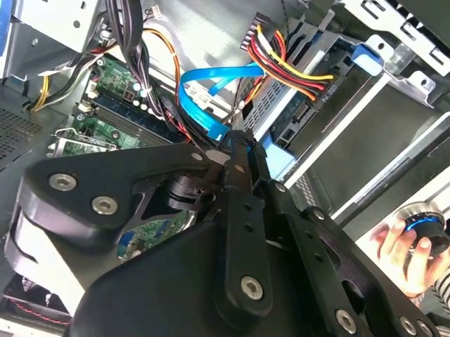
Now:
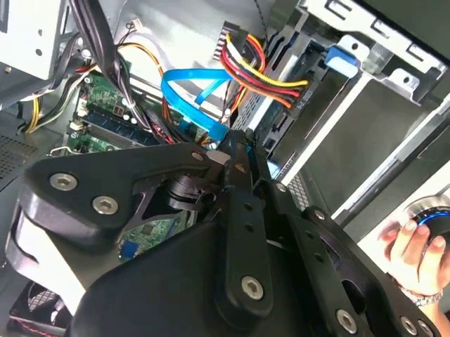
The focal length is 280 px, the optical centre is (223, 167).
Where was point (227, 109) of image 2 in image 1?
[241, 101]
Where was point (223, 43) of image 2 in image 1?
[253, 34]
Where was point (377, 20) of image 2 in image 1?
[407, 22]
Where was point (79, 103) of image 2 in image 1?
[88, 85]
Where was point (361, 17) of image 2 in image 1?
[392, 18]
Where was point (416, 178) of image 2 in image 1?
[424, 176]
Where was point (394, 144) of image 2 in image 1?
[402, 145]
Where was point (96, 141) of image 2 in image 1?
[102, 125]
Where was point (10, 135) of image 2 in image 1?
[16, 111]
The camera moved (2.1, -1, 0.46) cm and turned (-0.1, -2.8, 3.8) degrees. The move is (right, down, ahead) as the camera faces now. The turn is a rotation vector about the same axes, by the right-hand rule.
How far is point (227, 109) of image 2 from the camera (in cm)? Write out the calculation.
In image 1: (241, 101)
Lens distortion: small
Without the rotation = (241, 101) rotated by (0.1, 2.8, -3.8) degrees = (250, 99)
Disparity in x = 250 - 227 = 23 px
Pixels from centre = 250 - 223 = 27 px
Depth = (focal length · move right - pixels from centre · move ahead) / disparity = (280 · 2.1 - 27 · 0.46) / 23 = (588 - 12.42) / 23 = 575.58 / 23 = 25.0 cm
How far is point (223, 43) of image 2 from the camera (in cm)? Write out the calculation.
In image 1: (253, 34)
Lens distortion: small
Without the rotation = (253, 34) rotated by (0.1, 2.8, -3.8) degrees = (258, 30)
Disparity in x = 258 - 223 = 35 px
Pixels from centre = 258 - 223 = 35 px
Depth = (focal length · move right - pixels from centre · move ahead) / disparity = (280 · 2.1 - 35 · 0.46) / 35 = (588 - 16.1) / 35 = 571.9 / 35 = 16.3 cm
